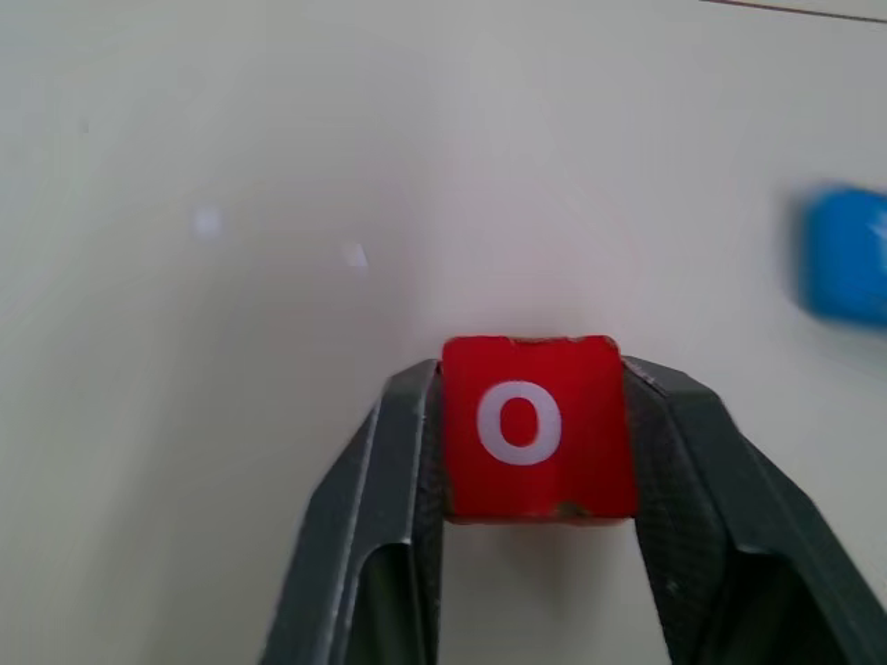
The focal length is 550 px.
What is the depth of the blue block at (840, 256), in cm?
12.1
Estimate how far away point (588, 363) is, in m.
0.094
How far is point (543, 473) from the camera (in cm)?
8.9
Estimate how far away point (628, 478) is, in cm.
8.8
